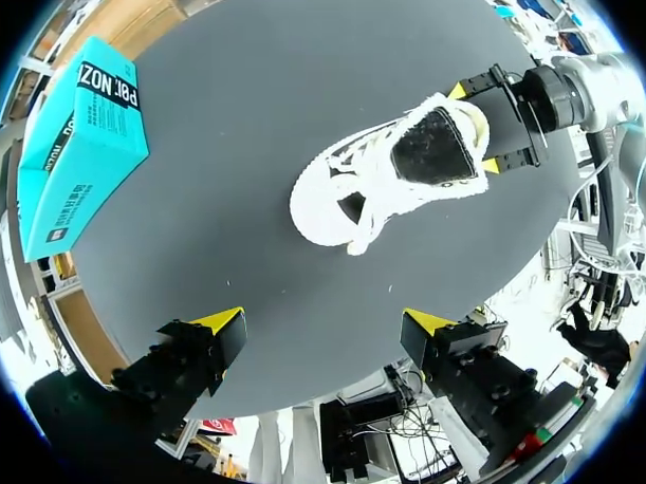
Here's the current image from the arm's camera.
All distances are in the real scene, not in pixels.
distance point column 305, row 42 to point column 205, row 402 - 0.619 m
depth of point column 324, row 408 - 1.149 m
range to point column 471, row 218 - 0.259 m
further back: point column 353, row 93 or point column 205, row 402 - Point column 205, row 402
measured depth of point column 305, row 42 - 0.213 m
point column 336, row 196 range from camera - 0.193 m
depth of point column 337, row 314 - 0.273 m
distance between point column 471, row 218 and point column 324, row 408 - 1.435 m
